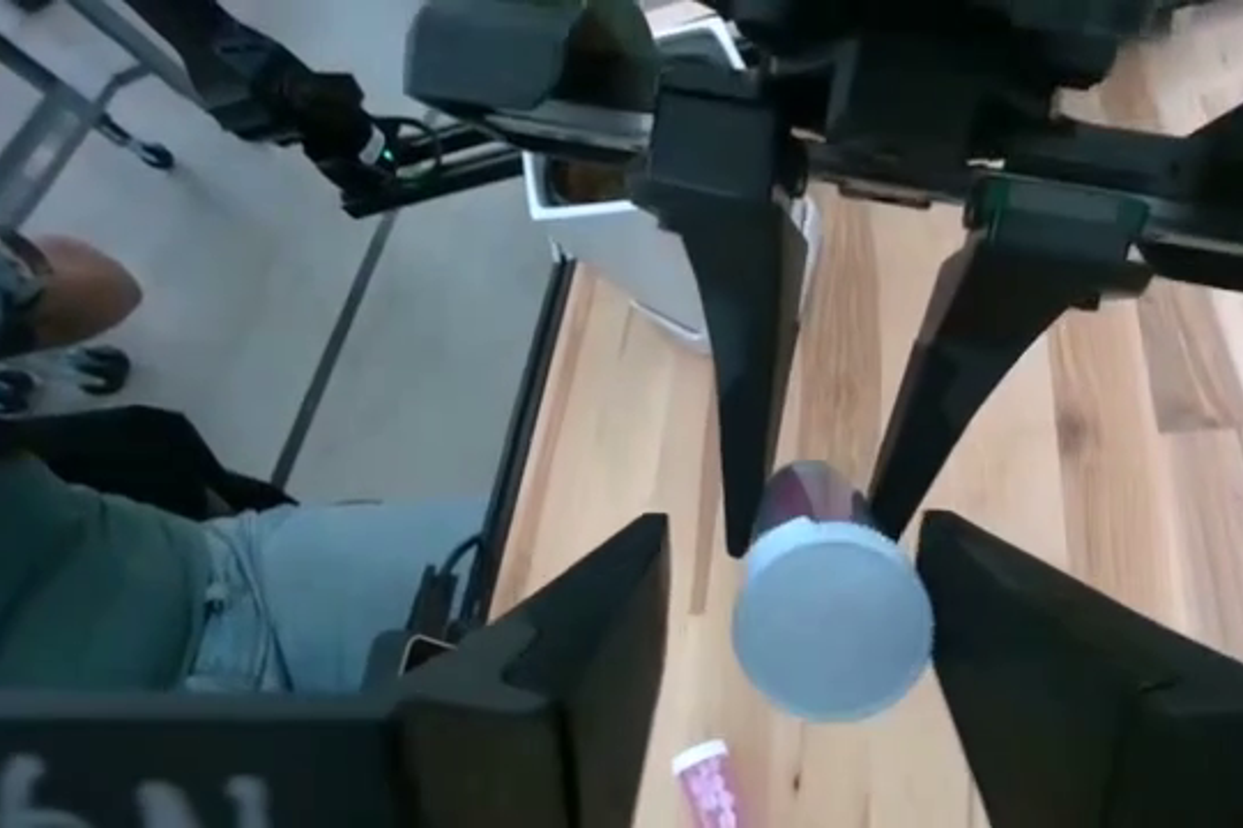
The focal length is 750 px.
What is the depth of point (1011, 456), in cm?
36.9
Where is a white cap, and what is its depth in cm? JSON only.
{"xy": [832, 624], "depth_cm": 9.7}
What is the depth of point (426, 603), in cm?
41.7
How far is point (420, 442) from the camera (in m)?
1.790
